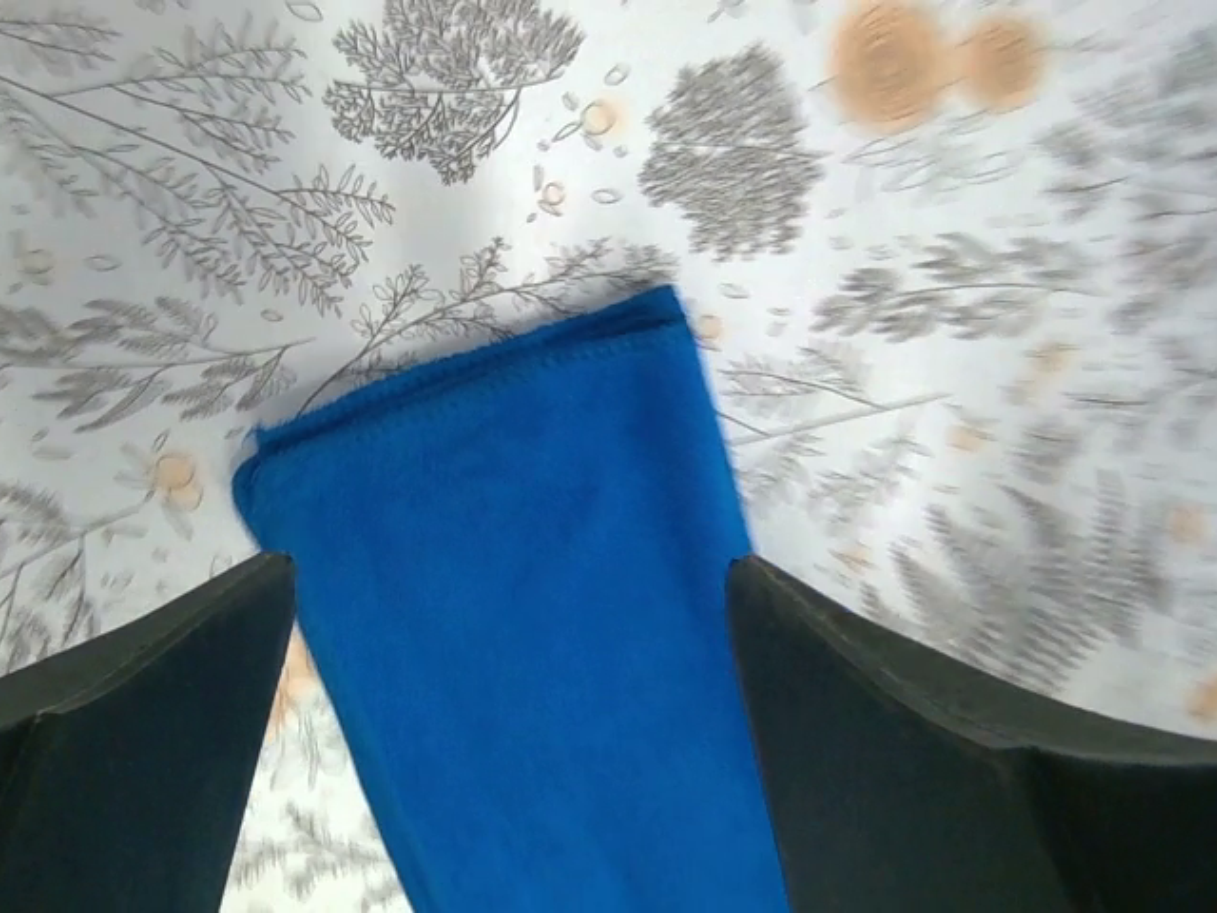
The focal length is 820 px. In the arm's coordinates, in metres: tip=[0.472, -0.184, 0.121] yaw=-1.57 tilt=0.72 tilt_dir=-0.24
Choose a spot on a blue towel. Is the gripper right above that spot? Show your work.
Blue towel: pixel (493, 503)
Spot straight below the gripper: (443, 470)
Gap right in the image ≈ 0.015 m
Gap up in the image ≈ -0.011 m
Image right, in the arm's axes = (cos(yaw), sin(yaw)) = (cos(-1.57), sin(-1.57)) = (0.001, -1.000)
Image up, in the arm's axes = (-sin(yaw), cos(yaw)) = (1.000, 0.001)
Move = gap right × image right + gap up × image up = 0.015 × (0.001, -1.000) + (-0.011) × (1.000, 0.001) = (-0.011, -0.015) m
Goal = tip + move = (0.472, -0.184) + (-0.011, -0.015) = (0.461, -0.199) m
Length of the move = √((-0.011)² + (-0.015)²) = 0.019 m
Lined up (within 0.02 m)? 0.019 < 0.02, so yes
